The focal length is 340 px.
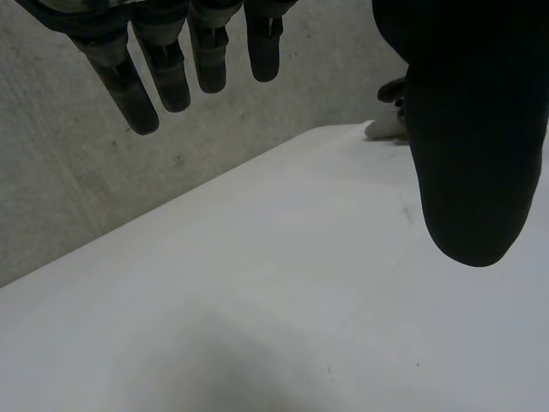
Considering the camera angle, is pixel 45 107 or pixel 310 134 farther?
pixel 310 134

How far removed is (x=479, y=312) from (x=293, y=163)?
50.9cm

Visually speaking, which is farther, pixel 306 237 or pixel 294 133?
pixel 294 133

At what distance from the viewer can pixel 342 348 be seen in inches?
9.89

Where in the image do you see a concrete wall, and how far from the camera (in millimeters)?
(77,197), 621 millimeters

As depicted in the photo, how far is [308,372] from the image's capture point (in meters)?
0.24

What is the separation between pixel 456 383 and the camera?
0.672 ft

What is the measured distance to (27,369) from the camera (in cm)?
33.3

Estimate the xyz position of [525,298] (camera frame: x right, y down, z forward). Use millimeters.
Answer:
(186, 67, 248)

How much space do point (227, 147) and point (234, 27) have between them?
0.921ft

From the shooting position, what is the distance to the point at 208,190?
28.28 inches

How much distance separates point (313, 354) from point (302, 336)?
22 millimetres

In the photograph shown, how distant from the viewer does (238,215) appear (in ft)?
1.77

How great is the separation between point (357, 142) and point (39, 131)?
1.953ft

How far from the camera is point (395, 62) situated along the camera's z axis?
124.8 centimetres

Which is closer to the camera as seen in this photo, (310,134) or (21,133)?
(21,133)

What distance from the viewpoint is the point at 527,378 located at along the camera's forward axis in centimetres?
19.7

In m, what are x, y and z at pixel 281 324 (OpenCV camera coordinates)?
(0.006, 0.100, 0.292)
